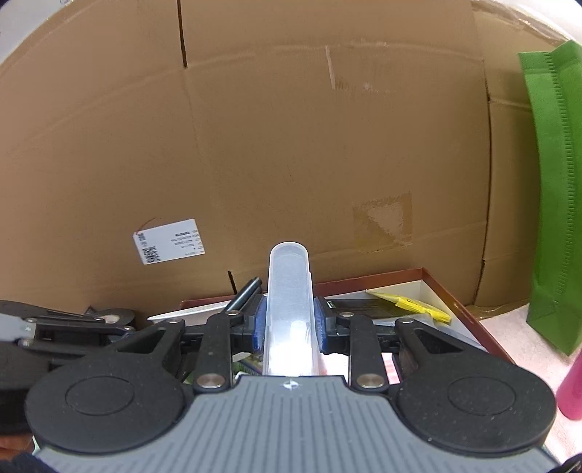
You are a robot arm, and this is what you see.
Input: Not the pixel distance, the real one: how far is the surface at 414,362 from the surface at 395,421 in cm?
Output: 2.4 cm
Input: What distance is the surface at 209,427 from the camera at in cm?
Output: 4.4 cm
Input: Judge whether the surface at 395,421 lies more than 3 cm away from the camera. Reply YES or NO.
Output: YES
